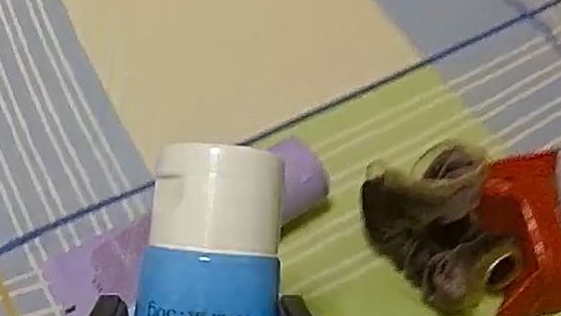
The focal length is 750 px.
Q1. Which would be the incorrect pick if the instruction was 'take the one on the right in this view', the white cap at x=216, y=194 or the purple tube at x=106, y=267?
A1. The purple tube

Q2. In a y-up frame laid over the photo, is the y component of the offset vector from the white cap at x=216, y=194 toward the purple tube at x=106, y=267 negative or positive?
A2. Negative

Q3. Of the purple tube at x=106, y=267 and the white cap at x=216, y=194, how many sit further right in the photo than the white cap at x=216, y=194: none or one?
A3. None

